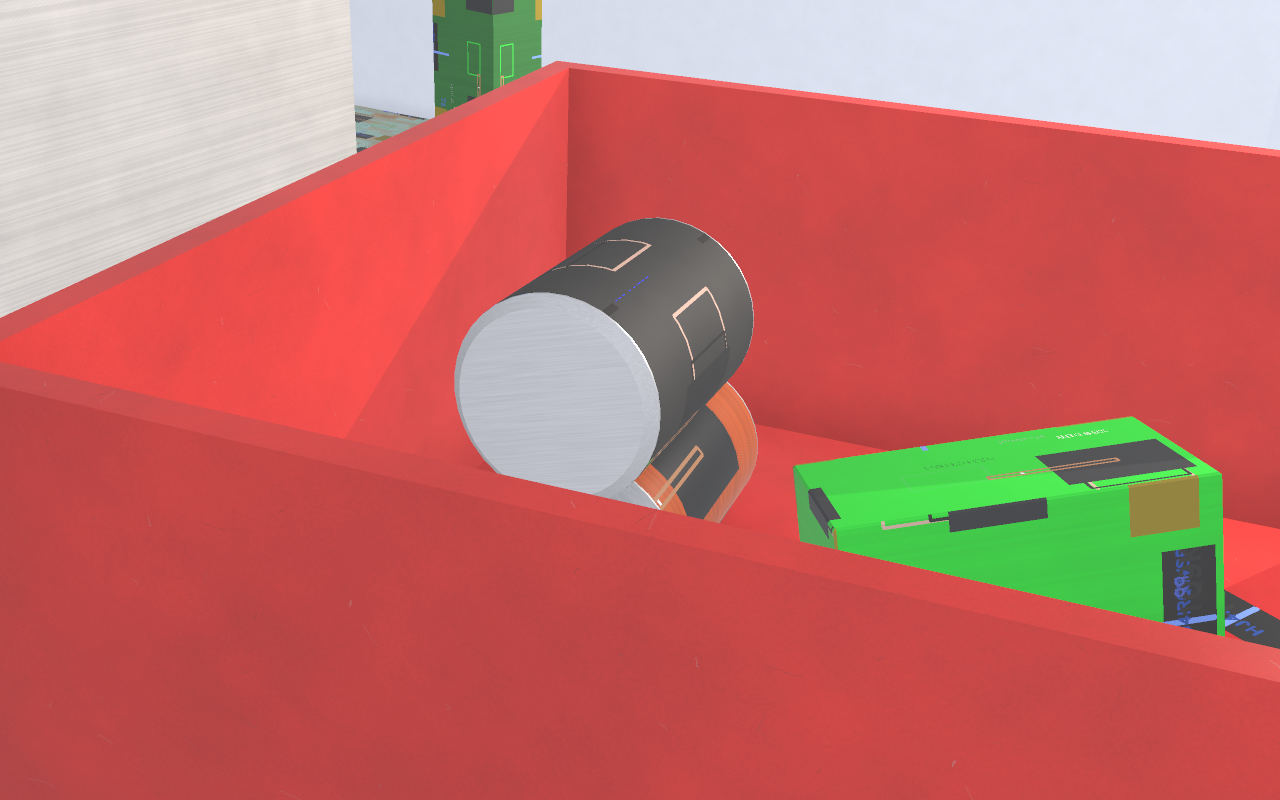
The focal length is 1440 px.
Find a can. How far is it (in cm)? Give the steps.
Location: (604, 357)
Endpoints: (548, 270), (666, 446)
Size in the image = √((666 - 548)² + (446 - 270)²) = 212 px
True size ≈ 7.1 cm
Depth = focal length · true size / size in the image = 1440 · 7.1 / 212 = 48.2 cm
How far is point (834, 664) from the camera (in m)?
0.294
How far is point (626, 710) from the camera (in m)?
0.319
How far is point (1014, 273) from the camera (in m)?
0.647
